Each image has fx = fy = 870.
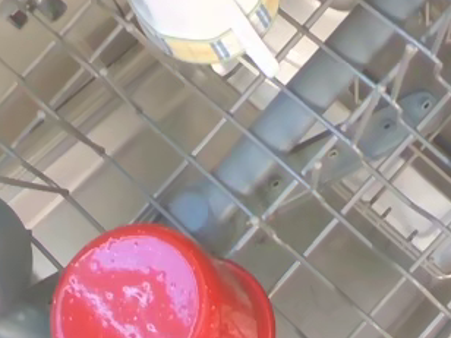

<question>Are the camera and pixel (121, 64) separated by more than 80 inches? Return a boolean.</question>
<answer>False</answer>
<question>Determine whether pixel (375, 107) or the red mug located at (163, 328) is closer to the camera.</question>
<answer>It's the red mug located at (163, 328).</answer>
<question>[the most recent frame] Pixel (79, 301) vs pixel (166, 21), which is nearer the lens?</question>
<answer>Should be pixel (79, 301).</answer>
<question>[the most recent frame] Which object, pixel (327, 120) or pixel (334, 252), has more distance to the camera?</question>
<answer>My answer is pixel (334, 252).</answer>
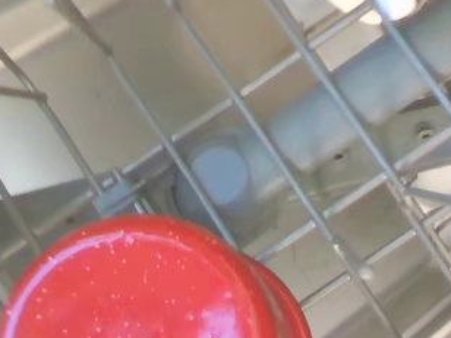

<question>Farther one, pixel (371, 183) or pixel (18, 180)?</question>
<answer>Pixel (18, 180), by depth.</answer>
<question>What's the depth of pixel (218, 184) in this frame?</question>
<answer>The camera is 13.5 inches from pixel (218, 184).</answer>
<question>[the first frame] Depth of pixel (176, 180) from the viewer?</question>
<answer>About 20.1 inches.</answer>
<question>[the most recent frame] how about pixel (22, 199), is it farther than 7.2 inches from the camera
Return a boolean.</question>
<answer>True</answer>
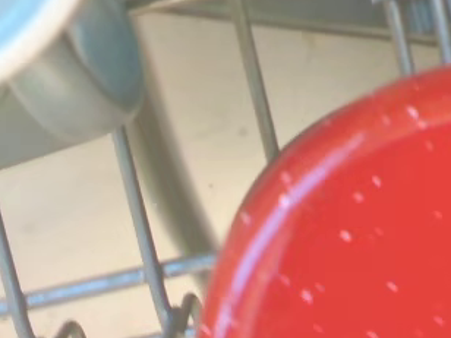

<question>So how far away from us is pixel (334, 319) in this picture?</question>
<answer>4.1 inches.</answer>
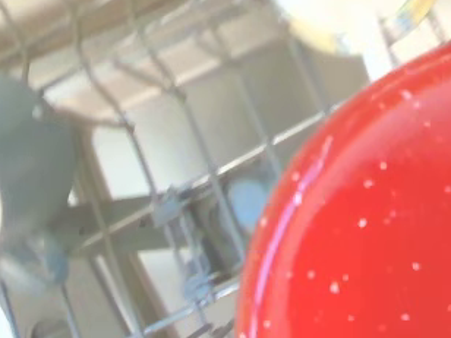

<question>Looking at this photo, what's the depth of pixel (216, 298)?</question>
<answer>Pixel (216, 298) sits about 17.0 inches away.</answer>
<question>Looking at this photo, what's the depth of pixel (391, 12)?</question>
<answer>It's about 15.2 inches away.</answer>
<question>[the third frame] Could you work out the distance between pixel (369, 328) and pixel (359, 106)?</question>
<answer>approx 1.1 inches</answer>
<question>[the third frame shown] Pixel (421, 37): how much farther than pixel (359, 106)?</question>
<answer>Roughly 3.6 inches.</answer>
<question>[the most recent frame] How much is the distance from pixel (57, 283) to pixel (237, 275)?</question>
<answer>Around 3.5 inches.</answer>
